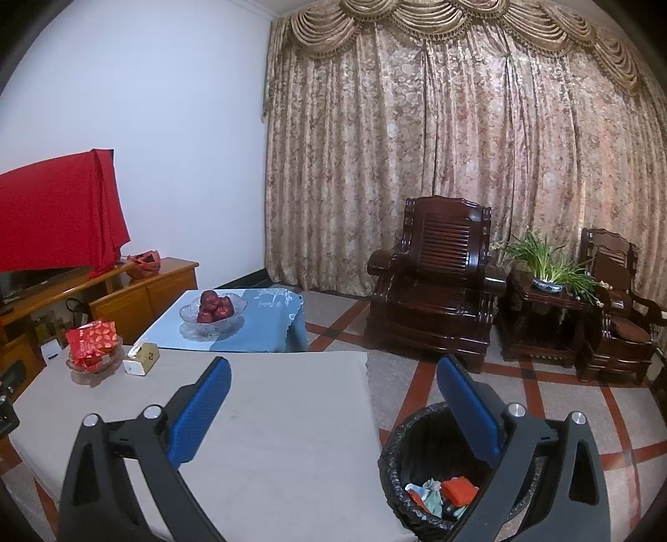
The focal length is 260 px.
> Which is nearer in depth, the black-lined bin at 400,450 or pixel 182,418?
Pixel 182,418 is closest.
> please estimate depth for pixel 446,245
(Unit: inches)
The depth is 72.9 inches.
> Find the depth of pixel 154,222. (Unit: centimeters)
It's about 158.8 centimeters away.
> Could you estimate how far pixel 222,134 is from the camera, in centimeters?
It's 199.9 centimeters away.
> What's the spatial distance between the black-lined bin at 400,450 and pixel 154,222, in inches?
Around 82.0 inches.
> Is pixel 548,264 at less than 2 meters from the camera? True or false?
True.
